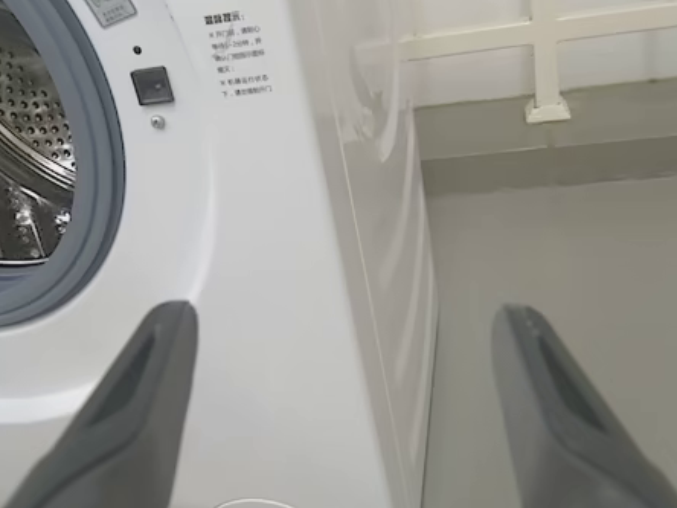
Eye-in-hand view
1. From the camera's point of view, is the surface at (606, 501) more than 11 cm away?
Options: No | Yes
No
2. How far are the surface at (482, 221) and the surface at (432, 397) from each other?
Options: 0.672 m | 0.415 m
0.415 m
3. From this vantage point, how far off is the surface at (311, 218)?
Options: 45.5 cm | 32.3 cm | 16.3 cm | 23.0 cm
45.5 cm
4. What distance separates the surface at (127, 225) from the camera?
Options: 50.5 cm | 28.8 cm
50.5 cm
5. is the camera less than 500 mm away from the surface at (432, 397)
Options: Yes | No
No
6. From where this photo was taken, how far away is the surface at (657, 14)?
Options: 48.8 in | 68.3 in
48.8 in
